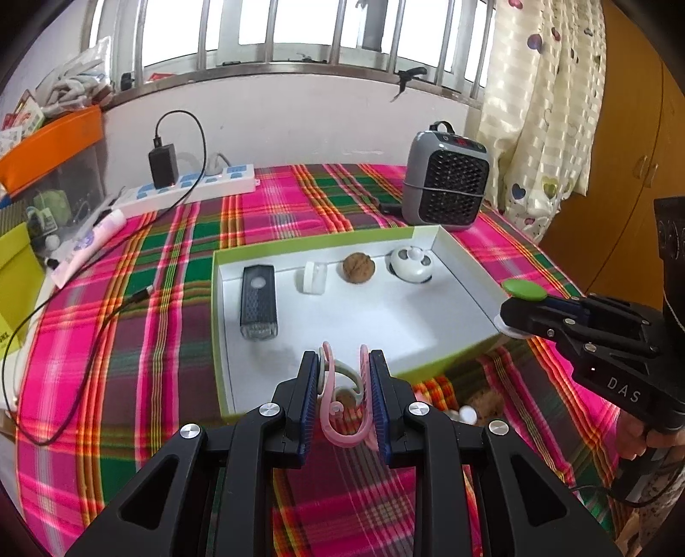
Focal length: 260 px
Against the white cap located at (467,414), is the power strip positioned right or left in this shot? Left.
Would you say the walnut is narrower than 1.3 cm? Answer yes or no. No.
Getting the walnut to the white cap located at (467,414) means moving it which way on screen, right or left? Right.
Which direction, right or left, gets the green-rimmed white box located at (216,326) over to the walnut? Right.
